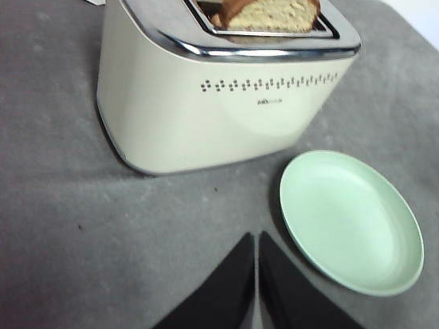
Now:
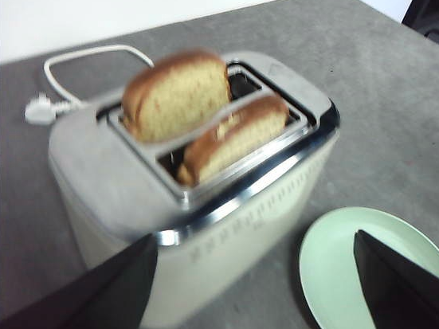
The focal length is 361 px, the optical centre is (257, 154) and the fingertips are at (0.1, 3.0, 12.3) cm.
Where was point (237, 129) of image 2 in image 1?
out of view
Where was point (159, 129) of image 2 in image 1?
out of view
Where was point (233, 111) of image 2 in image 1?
out of view
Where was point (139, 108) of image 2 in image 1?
out of view
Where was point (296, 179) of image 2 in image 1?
[307, 77]
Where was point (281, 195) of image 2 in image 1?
[289, 85]
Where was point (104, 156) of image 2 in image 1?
out of view
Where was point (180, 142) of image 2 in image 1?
[219, 3]
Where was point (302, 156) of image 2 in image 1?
[319, 53]
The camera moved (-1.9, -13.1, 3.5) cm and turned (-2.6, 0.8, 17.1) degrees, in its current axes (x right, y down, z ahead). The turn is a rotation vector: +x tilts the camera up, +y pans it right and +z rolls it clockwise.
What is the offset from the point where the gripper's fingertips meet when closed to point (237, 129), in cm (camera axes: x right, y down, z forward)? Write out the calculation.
Match in image 1: out of view, so can't triangulate
Estimated depth ≈ 26.7 cm
Right of the camera = (x − centre x) × depth / focal length = (237 − 257) × 26.7 / 361 = -1.5 cm
Down from the camera = (y − centre y) × depth / focal length = (129 − 154) × 26.7 / 361 = -1.8 cm
Offset = (right, down, depth) − fingertips = (-1.5, -1.8, 26.7) − (0.1, 3.0, 12.3) = (-1.6, -4.8, 14.4) cm
Would closing now pinch that exact spot? no
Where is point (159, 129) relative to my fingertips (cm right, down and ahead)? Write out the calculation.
Match in image 1: out of view, so can't triangulate
Estimated depth ≈ 30.9 cm
Right of the camera = (x − centre x) × depth / focal length = (159 − 257) × 30.9 / 361 = -8.4 cm
Down from the camera = (y − centre y) × depth / focal length = (129 − 154) × 30.9 / 361 = -2.1 cm
Offset = (right, down, depth) − fingertips = (-8.4, -2.1, 30.9) − (0.1, 3.0, 12.3) = (-8.5, -5.1, 18.6) cm
Would closing now pinch that exact spot? no
